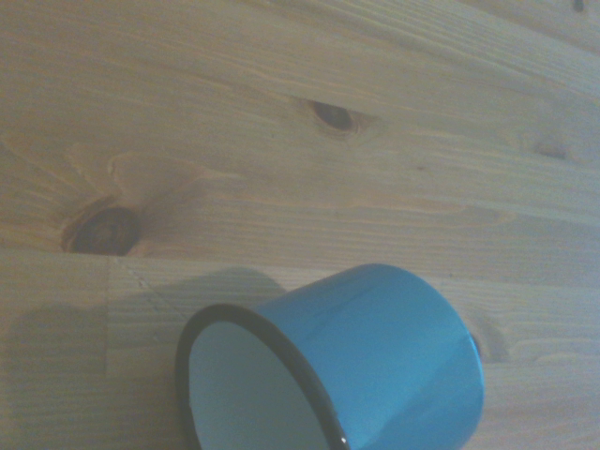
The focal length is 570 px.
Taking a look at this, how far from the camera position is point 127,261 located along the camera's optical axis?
0.764ft

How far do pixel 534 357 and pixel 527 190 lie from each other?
11.2 centimetres

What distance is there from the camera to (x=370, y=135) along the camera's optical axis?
0.325 m

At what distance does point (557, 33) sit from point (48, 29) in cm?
38.9

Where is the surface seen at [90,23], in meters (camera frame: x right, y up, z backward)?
(-0.092, 0.093, -0.255)

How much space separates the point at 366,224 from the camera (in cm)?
30.5

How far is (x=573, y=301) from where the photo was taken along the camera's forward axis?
381 millimetres

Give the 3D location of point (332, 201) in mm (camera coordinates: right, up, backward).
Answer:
(18, 16, -297)

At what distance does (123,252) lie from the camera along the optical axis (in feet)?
0.763

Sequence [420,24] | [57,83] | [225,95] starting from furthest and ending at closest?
[420,24] > [225,95] > [57,83]

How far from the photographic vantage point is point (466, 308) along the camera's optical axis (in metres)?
0.327

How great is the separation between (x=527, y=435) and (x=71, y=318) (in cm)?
25.5

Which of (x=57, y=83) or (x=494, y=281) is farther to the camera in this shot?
(x=494, y=281)

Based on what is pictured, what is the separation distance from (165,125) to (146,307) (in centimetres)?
8.5

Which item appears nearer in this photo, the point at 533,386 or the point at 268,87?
the point at 268,87

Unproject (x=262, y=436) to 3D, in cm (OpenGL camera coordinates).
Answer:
(-1.2, -6.8, -18.9)

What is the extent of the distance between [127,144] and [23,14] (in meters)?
0.069

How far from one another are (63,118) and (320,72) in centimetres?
14.3

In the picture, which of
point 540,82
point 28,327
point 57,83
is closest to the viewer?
point 28,327

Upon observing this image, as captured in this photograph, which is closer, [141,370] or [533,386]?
[141,370]

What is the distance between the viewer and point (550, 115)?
0.425 m

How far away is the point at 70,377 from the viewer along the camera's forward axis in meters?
0.209

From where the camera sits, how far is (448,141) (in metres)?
0.358
